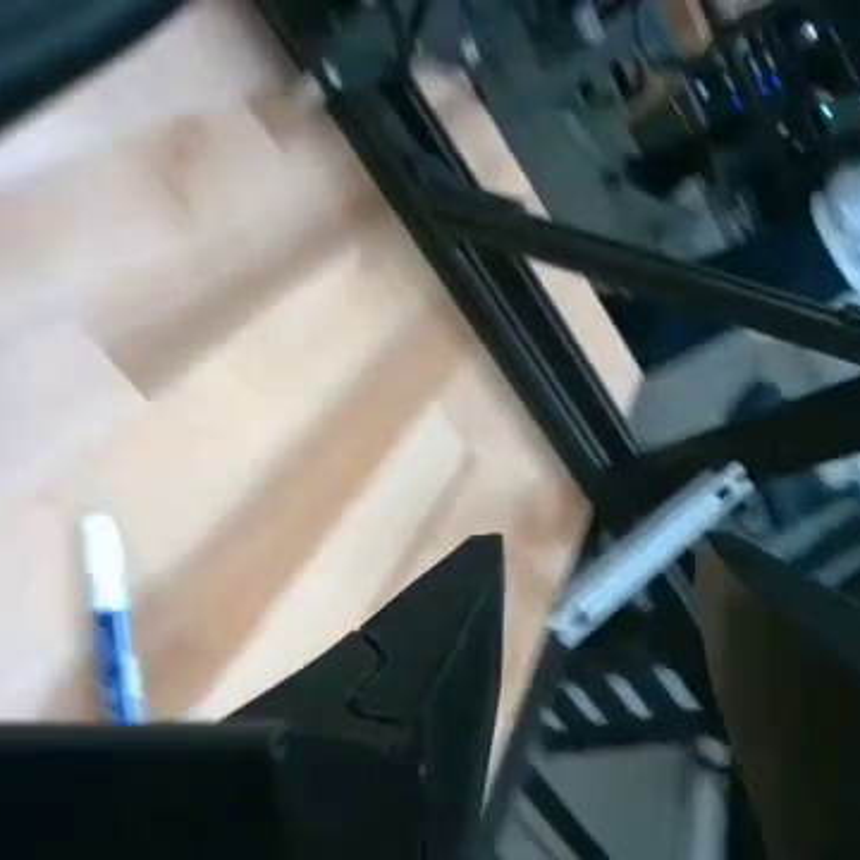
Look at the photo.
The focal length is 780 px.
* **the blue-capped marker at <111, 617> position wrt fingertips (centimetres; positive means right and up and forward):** (-14.8, -8.3, 11.5)
